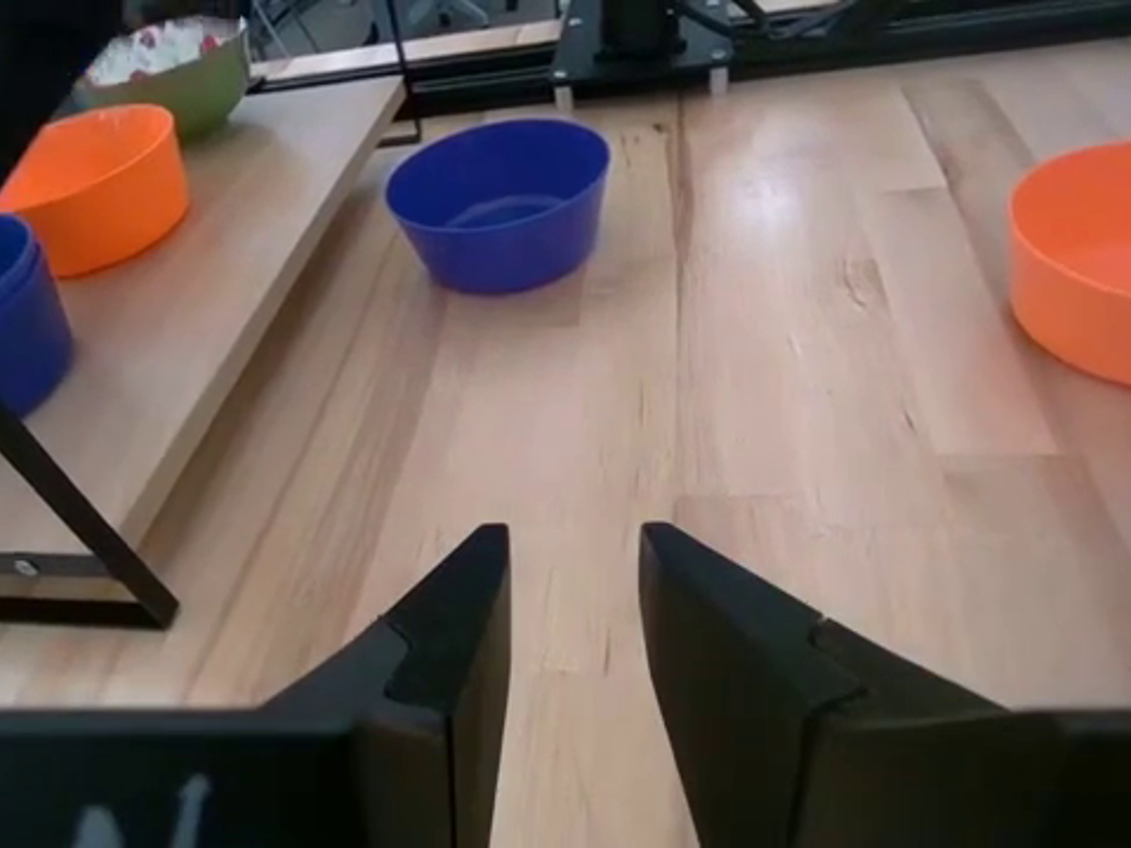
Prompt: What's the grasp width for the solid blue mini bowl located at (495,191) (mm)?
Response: 115 millimetres

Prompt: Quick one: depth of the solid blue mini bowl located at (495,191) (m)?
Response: 0.46 metres

